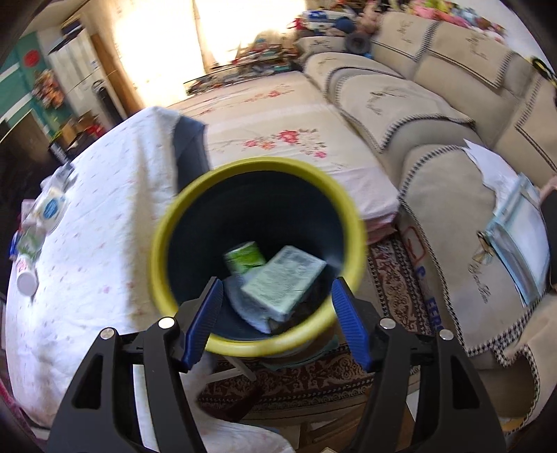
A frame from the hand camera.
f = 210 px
Does the point at (x=336, y=297) sit beyond the 4.7 cm mark from the camera?
A. No
B. Yes
B. Yes
distance from camera to the point at (x=117, y=236)?
A. 18.4 cm
B. 8.4 cm
A. 18.4 cm
What is the distance between the camera and the point at (x=216, y=150)?
A. 115.3 cm
B. 30.0 cm
C. 15.3 cm
D. 58.8 cm
A. 115.3 cm
Of the two, the point at (x=188, y=334) and the point at (x=418, y=260), which one is farther back?
A. the point at (x=418, y=260)
B. the point at (x=188, y=334)
A. the point at (x=418, y=260)
Along the viewing direction, how far away is the point at (x=213, y=74)?
A. 122.2 cm
B. 308.3 cm
C. 194.1 cm
C. 194.1 cm
please estimate depth for the point at (x=333, y=127)
A. 39.1 cm
B. 111.1 cm
C. 78.4 cm
D. 55.4 cm
B. 111.1 cm
